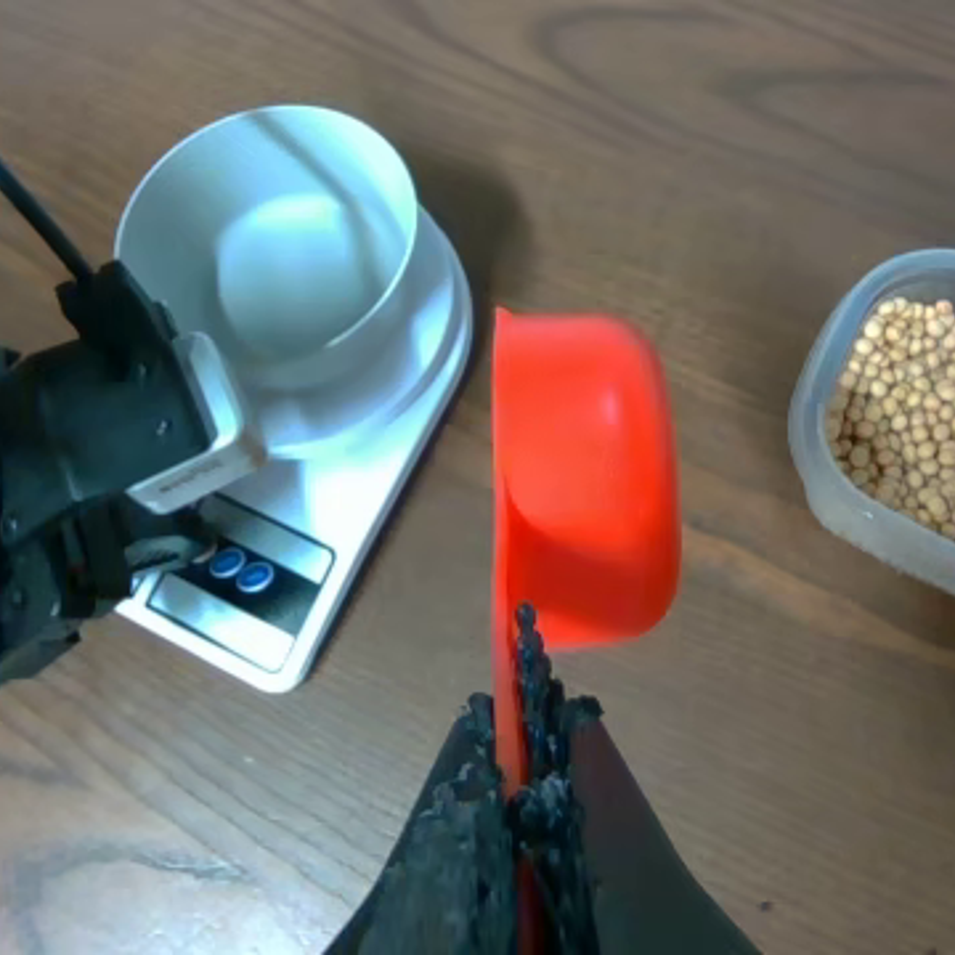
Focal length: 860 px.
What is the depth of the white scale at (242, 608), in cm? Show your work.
Actual size ≈ 18.8 cm
Edges: (200, 657), (469, 302)
Apparent size = √((469 - 200)² + (657 - 302)²) = 445 px
Depth = focal length · actual size / apparent size = 860 · 18.8 / 445 = 36.3 cm
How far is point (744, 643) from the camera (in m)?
0.345
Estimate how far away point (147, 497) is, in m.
0.255
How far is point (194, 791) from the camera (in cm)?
34.5
